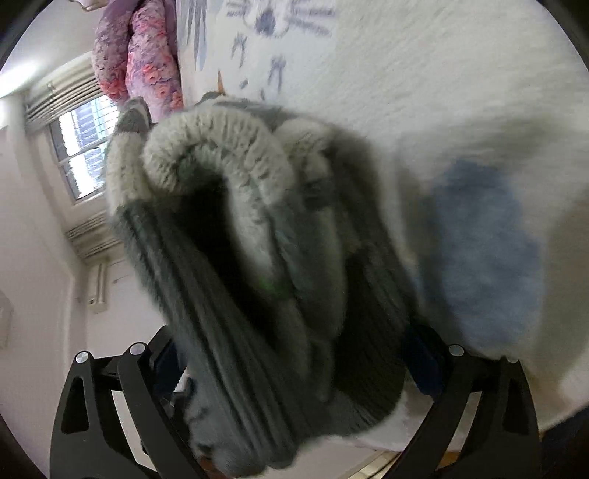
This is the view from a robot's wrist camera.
Of the point at (148, 335) and the bed seen at (442, 81), which one is farther from the camera? If something is missing from the image, reply "n/a".
Answer:
point at (148, 335)
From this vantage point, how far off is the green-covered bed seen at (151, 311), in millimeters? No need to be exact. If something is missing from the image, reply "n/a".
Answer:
n/a
